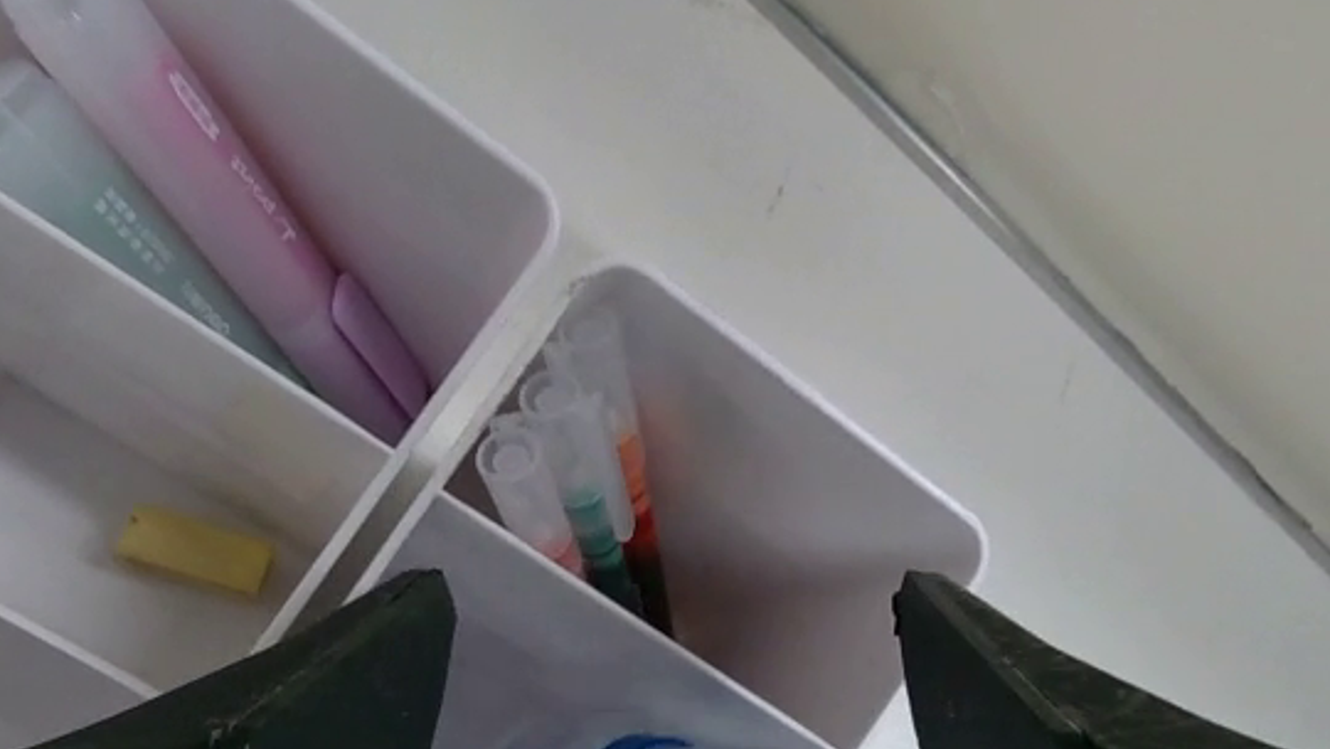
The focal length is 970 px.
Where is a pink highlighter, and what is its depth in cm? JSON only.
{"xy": [82, 18], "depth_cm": 15.0}
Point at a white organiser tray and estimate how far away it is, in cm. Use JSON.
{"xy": [77, 400], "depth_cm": 22.6}
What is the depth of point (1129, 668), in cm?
37.9
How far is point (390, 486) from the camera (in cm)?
15.9
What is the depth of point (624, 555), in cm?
21.4
